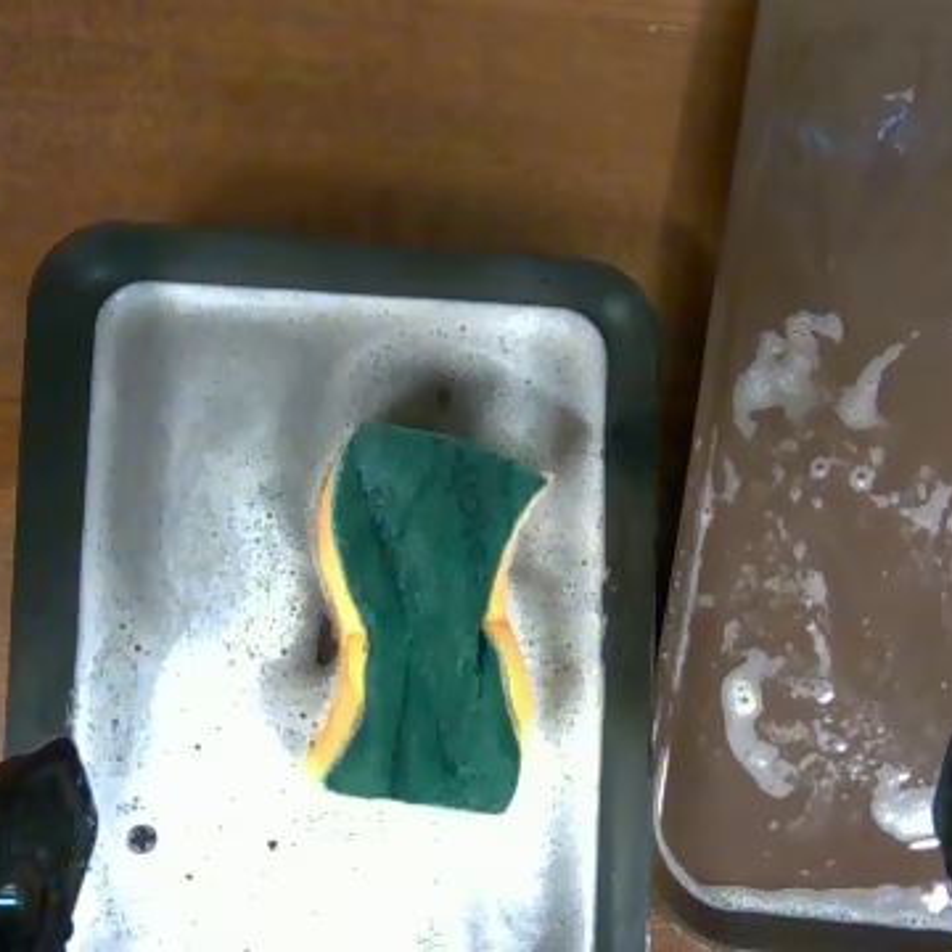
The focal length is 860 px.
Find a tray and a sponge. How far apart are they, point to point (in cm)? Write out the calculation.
Tray: at (220, 345), depth: about 28.9 cm
Sponge: at (427, 501), depth: about 26.8 cm
Difference in the image plane: about 8.9 cm
Depth difference = 28.9 - 26.8 = 2.1 cm
Straight-line distance = sqrt(difference in the image plane^2 + depth difference^2) = sqrt(8.9^2 + 2.1^2) = 9.1 cm
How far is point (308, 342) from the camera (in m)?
0.294
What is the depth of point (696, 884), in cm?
30.9
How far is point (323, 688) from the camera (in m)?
0.288
